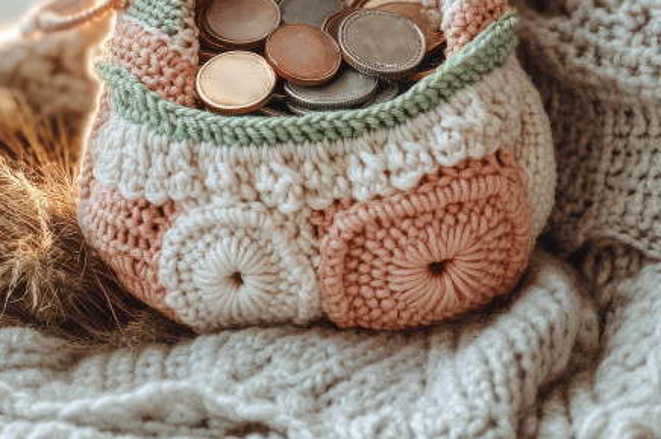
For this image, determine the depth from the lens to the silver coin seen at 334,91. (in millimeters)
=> about 333 millimeters
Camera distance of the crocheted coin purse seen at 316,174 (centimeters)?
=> about 32.2 centimeters
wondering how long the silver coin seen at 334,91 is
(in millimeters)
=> about 24 millimeters
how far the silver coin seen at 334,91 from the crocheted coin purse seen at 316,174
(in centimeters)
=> about 2.5 centimeters
